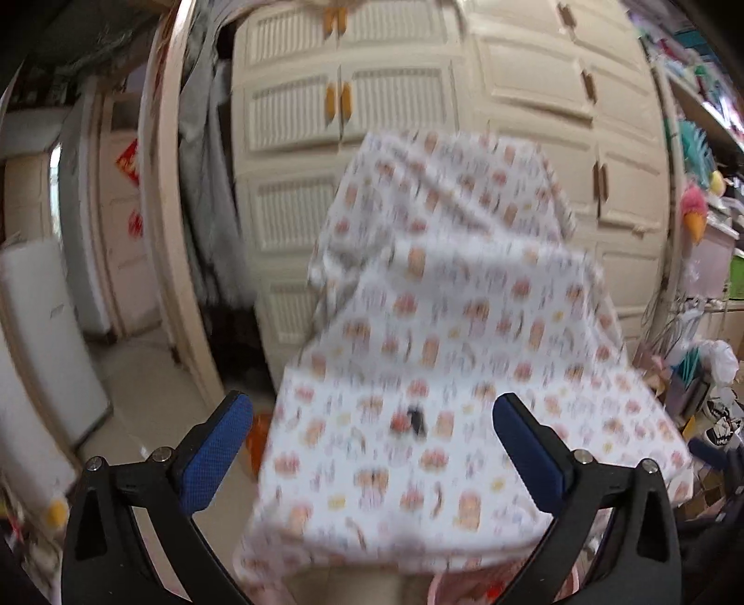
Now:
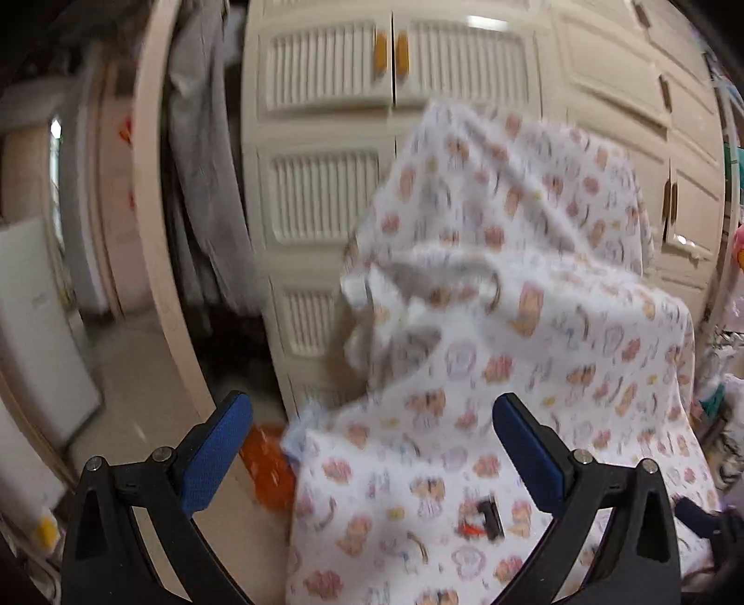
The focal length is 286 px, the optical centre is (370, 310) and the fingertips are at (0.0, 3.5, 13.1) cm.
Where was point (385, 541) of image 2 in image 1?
[334, 437]
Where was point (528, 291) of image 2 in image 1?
[414, 250]
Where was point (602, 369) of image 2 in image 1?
[496, 307]
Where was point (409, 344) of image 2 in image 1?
[345, 296]
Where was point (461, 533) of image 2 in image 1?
[393, 433]
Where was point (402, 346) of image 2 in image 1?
[341, 299]
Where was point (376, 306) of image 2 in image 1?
[328, 278]
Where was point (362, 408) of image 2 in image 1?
[318, 342]
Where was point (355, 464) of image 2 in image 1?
[318, 389]
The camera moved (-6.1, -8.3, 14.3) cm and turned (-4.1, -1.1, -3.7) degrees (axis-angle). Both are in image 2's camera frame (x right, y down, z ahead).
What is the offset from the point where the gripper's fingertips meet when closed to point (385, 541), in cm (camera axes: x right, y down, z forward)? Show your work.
Same point in image 1: (334, 437)
Lens distortion: too large to triangulate
Estimated depth ~ 20.0 cm
Right of the camera ~ 1.4 cm
Down from the camera ~ 21.4 cm
Offset = (right, down, depth) - fingertips = (1.4, 21.4, 20.0) - (0.0, 3.5, 13.1) = (1.4, 17.9, 6.9) cm
Between the fingers? no
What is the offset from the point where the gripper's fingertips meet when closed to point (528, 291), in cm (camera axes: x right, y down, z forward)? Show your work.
Same point in image 1: (414, 250)
Lens distortion: too large to triangulate
Estimated depth ~ 21.0 cm
Right of the camera ~ 13.0 cm
Down from the camera ~ -1.5 cm
Offset = (right, down, depth) - fingertips = (13.0, -1.5, 21.0) - (0.0, 3.5, 13.1) = (13.0, -5.0, 7.9) cm
Between the fingers? no
